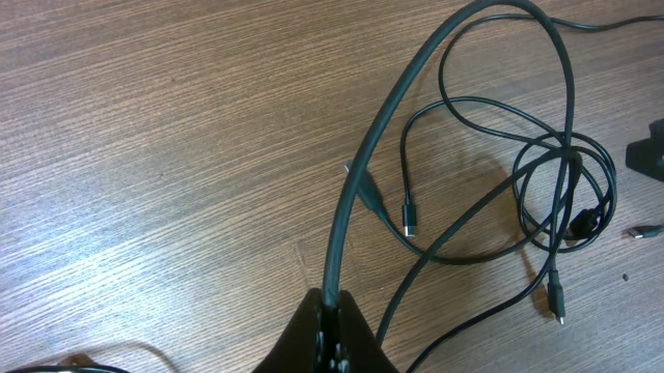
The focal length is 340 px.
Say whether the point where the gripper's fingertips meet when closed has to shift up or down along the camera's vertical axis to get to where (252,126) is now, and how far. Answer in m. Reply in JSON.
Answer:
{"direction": "up", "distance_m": 0.078}

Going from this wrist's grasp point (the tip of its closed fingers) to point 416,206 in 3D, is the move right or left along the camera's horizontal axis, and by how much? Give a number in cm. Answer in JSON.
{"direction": "right", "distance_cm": 6.5}

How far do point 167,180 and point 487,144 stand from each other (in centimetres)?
24.5

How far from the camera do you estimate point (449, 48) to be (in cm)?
27.9

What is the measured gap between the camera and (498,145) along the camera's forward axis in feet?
0.897

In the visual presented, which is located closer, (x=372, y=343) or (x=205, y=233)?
(x=372, y=343)

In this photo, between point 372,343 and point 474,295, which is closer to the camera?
point 372,343

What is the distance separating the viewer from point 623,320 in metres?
0.266

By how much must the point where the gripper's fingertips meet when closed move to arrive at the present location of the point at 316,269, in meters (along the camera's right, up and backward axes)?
(-0.010, -0.025, -0.143)

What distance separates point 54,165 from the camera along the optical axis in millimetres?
224

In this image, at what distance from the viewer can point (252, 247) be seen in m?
0.234

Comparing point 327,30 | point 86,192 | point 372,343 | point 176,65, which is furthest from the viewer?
point 327,30

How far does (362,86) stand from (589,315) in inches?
10.03

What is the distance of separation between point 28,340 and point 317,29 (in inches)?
11.37

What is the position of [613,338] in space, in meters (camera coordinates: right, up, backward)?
(0.222, -0.119, -0.263)

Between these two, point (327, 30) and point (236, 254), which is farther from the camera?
point (327, 30)

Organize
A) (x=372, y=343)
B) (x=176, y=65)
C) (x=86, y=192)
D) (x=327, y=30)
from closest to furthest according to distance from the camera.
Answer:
(x=372, y=343)
(x=86, y=192)
(x=176, y=65)
(x=327, y=30)

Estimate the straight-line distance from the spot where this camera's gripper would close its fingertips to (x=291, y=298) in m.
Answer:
0.147

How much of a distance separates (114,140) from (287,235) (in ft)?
0.450

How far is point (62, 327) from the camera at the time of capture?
0.691 ft

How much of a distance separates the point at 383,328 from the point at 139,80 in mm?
250

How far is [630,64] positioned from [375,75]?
243mm

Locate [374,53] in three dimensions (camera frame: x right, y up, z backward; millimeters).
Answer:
(33, 108, -269)

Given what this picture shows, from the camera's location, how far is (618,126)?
0.962ft

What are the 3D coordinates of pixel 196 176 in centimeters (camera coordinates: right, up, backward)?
(-9.6, 0.8, -23.6)

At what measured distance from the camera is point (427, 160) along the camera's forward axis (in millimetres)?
263

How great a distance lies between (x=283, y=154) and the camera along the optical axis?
247mm
